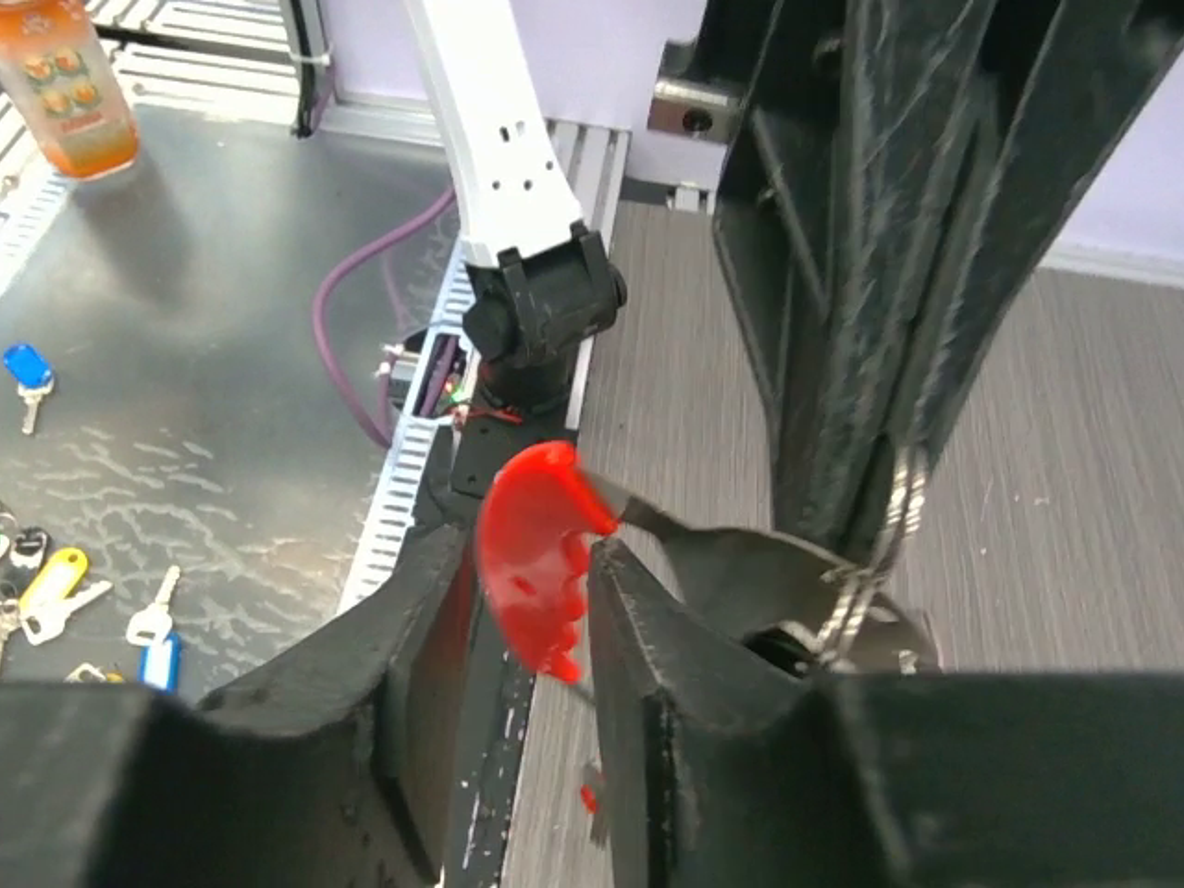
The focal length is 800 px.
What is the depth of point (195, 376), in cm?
58.7
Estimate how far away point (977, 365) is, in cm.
10.7
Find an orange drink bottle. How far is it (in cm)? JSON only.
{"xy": [30, 60], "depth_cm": 58.6}
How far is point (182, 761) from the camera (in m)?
0.04
